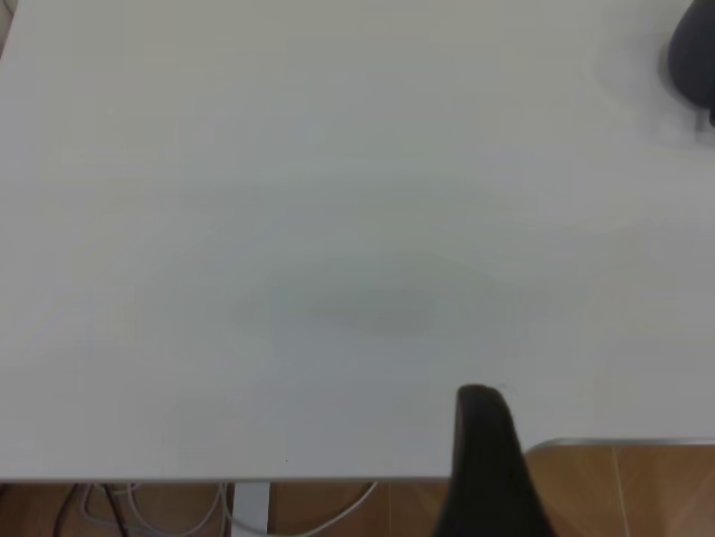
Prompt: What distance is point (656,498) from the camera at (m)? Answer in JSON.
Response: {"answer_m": 1.232}

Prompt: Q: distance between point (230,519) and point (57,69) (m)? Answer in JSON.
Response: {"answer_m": 0.894}

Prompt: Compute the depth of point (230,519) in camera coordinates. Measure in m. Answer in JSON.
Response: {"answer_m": 1.242}

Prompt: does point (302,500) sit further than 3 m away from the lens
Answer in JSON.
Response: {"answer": false}

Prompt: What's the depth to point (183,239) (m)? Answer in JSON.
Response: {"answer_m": 0.526}

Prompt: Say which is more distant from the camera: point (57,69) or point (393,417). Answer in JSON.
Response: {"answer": "point (57,69)"}

